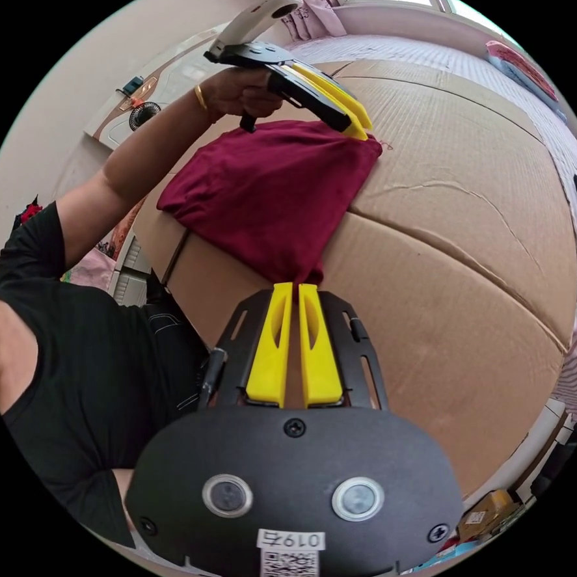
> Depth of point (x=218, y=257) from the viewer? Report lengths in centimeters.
It's about 37.8cm away.
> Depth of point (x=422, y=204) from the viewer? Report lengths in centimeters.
It's about 22.3cm away.
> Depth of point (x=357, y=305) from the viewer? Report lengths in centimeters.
It's about 23.9cm away.
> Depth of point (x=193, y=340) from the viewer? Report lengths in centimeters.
It's about 46.1cm away.
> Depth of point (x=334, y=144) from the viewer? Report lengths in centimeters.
It's about 28.8cm away.
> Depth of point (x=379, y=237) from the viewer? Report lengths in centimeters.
It's about 24.4cm away.
